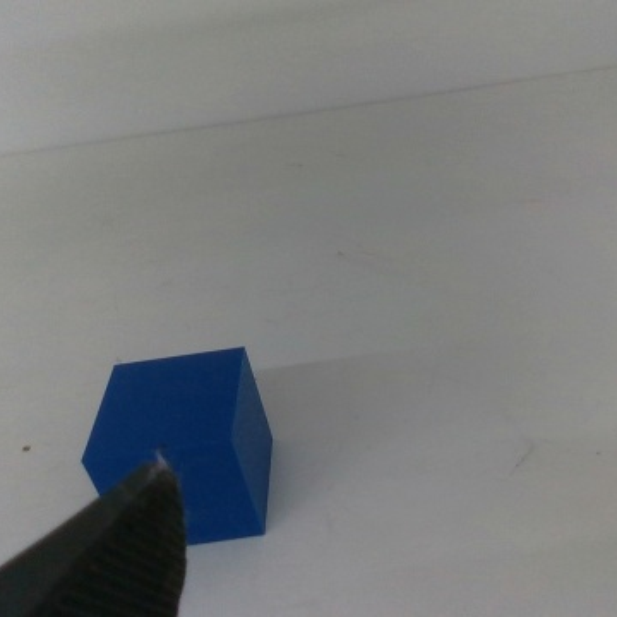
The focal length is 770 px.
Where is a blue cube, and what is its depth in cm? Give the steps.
Position in the image: (180, 410)
Endpoints: (164, 358), (190, 543)
Size in pixels = √((190 − 164)² + (543 − 358)²) = 187 px
True size ≈ 6.7 cm
Distance = focal length × true size ÷ size in pixels = 770 × 6.7 ÷ 187 = 27.6 cm
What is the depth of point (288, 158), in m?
0.55
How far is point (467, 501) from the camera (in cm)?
27.8
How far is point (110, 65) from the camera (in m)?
0.60
